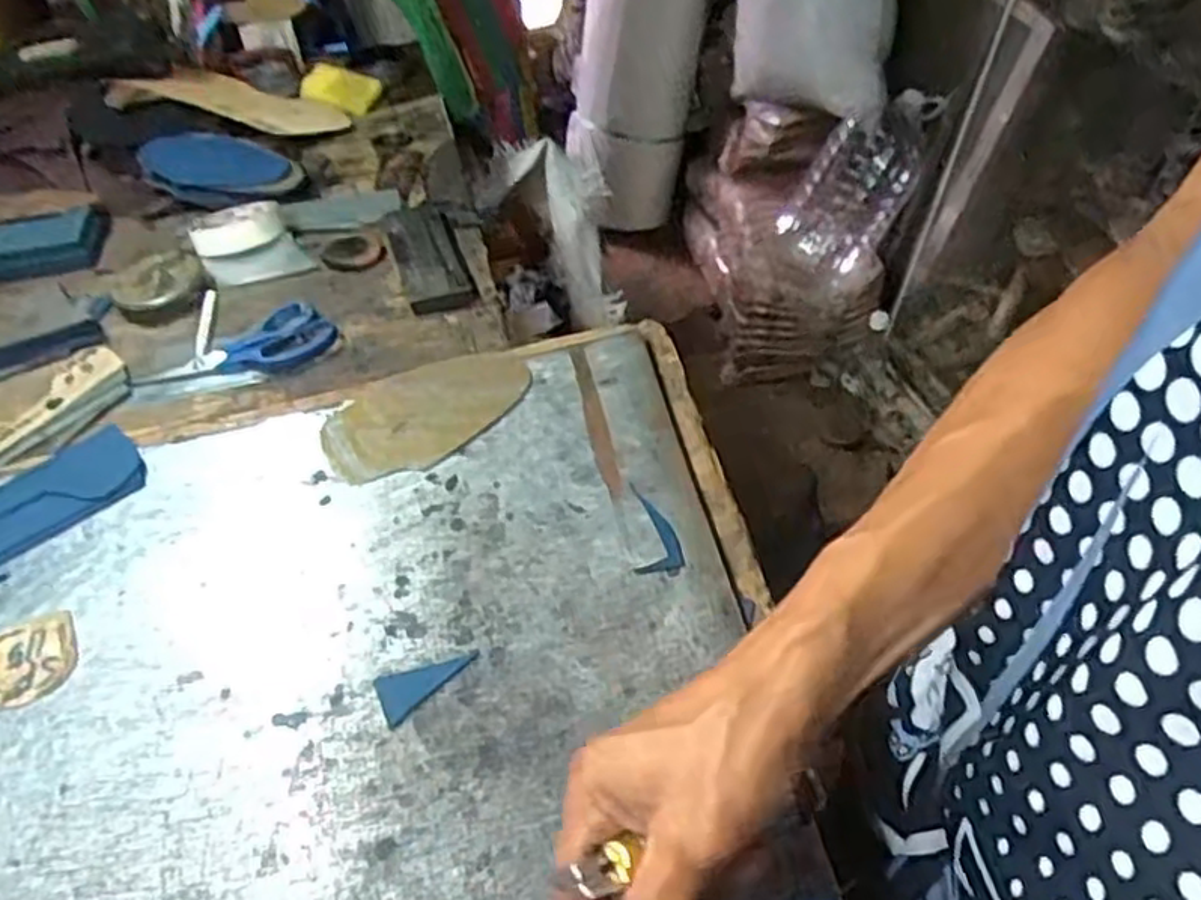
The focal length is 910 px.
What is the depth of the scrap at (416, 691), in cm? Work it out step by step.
Edges: (388, 727), (478, 651)
Real size across the line of sight ~ 6.3 cm
Size in pixels = sqrt((478 - 388)**2 + (727 - 651)**2) = 118 px
Depth = focal length * real size / size in pixels = 910 * 6.3 / 118 = 48.6 cm
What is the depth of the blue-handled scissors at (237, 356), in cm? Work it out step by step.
Edges: (137, 387), (305, 303)
Real size across the line of sight ~ 14.9 cm
Size in pixels = sqrt((305 - 137)**2 + (387 - 303)**2) = 188 px
Depth = focal length * real size / size in pixels = 910 * 14.9 / 188 = 72.1 cm
